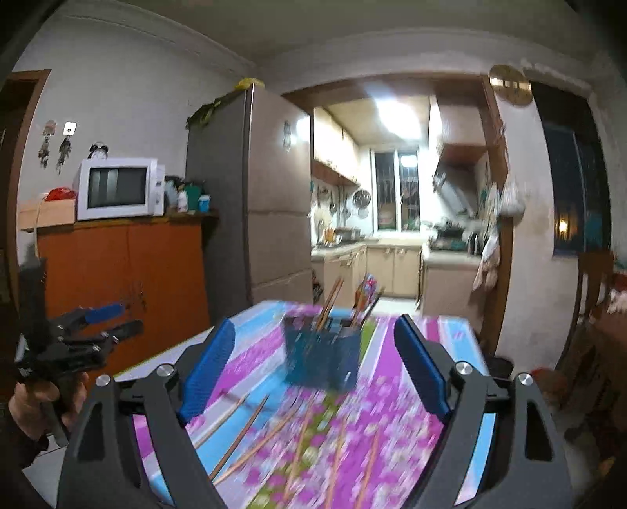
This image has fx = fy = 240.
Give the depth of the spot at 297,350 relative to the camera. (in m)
Roughly 0.42 meters.
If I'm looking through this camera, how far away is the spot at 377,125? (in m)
2.69 meters from the camera.
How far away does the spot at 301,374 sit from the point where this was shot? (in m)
0.43 meters or so.
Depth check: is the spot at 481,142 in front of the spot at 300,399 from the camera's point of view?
no
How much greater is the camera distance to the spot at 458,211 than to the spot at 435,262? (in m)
Looks like 0.72 meters.
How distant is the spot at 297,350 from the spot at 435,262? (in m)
Close to 1.48 meters.
